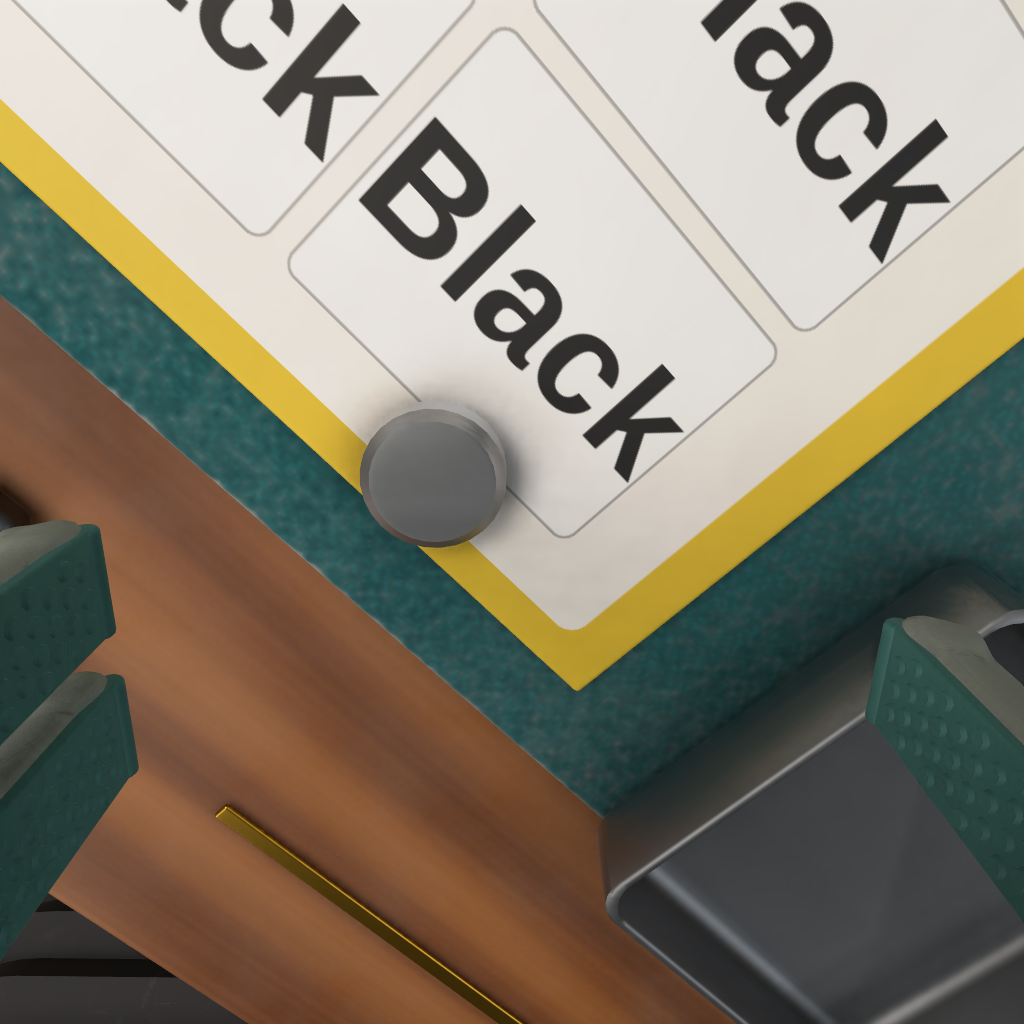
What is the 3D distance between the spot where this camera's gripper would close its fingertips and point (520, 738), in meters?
0.10

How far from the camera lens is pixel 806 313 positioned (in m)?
0.18

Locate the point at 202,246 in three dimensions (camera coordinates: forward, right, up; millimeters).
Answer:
(176, -67, 58)

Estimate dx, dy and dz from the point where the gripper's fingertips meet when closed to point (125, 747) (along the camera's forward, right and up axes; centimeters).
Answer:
(0.1, -6.1, -1.5)

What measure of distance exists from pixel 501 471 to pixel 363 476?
0.104 feet

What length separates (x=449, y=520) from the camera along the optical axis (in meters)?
0.19

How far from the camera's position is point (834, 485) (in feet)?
0.65

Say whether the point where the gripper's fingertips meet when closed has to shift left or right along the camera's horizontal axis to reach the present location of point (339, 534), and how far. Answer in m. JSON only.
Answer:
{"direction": "left", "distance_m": 0.041}

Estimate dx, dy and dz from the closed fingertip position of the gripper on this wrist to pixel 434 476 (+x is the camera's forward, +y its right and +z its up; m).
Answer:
(0.055, -0.016, 0.032)

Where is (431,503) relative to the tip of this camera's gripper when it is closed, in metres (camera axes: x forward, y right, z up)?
(0.057, -0.017, 0.026)

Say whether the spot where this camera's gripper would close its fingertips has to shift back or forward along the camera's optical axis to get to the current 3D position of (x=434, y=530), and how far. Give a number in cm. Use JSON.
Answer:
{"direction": "forward", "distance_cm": 5.9}

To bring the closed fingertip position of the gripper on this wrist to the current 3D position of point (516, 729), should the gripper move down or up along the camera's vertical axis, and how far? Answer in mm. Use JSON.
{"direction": "down", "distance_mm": 37}

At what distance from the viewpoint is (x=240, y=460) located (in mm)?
197

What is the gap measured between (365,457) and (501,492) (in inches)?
1.26

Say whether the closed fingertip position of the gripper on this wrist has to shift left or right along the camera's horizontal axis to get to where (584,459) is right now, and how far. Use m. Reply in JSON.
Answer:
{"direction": "right", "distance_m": 0.019}

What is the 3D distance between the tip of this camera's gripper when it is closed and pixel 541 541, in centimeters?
7.4

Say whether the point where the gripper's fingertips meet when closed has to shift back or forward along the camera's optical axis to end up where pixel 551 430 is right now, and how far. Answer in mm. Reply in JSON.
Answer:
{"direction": "forward", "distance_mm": 61}

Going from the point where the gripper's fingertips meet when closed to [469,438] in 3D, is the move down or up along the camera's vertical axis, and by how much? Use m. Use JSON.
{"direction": "up", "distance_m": 0.040}

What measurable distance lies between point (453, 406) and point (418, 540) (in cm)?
3.2

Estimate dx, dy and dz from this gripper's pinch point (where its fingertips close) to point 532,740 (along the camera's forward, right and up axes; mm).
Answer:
(97, 8, -40)
